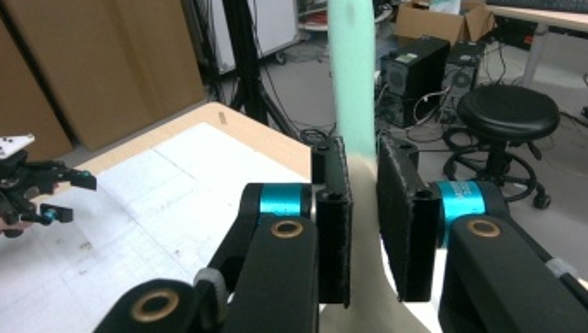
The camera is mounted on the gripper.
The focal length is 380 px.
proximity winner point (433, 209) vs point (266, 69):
point (433, 209)
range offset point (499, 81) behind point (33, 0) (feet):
1.4
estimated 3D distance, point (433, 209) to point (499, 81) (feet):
7.8
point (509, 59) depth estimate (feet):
8.1
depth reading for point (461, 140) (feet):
6.0
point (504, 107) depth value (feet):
3.8
